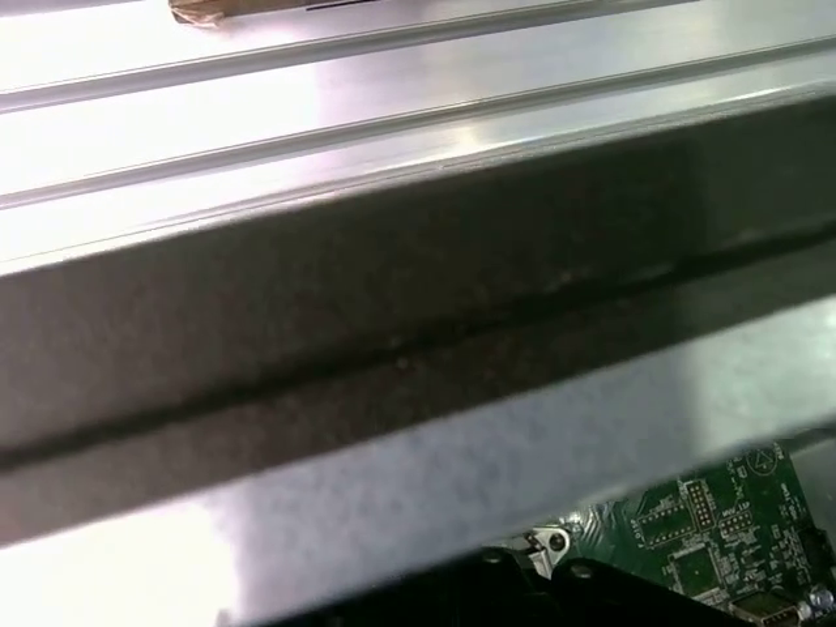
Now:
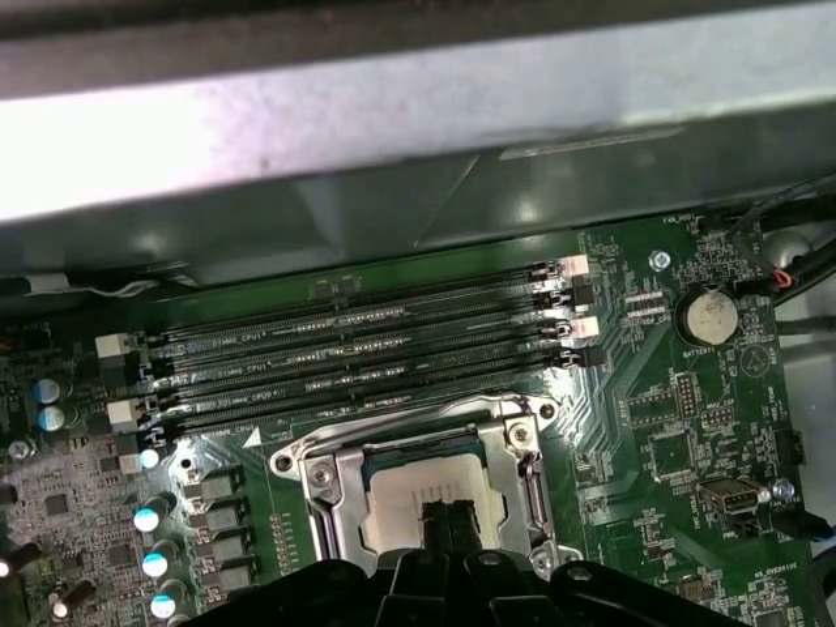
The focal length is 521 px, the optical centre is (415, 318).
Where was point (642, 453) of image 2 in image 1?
[665, 576]
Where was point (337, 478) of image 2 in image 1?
out of view
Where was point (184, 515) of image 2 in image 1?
out of view
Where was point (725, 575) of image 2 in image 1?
out of view
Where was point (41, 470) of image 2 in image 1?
out of view
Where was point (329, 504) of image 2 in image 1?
out of view
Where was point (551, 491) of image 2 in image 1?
out of view
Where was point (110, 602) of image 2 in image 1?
out of view
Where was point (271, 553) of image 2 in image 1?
out of view
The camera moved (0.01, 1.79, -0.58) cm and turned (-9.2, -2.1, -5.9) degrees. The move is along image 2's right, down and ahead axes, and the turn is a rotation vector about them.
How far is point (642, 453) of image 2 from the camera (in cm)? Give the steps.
In image 1: (665, 576)
Lens distortion: small
With the camera's turn undone = (665, 576) rotated by (9.2, 2.1, 5.9) degrees = (649, 506)
Shift in y = 506 - 453 = 53 px
Pixels from centre = 506 - 318 = 188 px
Depth = (focal length * move down - pixels from centre * move ahead) / shift = (521 * 1.79 - 188 * (-0.58)) / 53 = (932.59 - (-109.04)) / 53 = 1041.63 / 53 = 19.7 cm
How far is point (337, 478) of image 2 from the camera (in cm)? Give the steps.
In image 1: out of view, so can't triangulate
Depth: about 17.6 cm
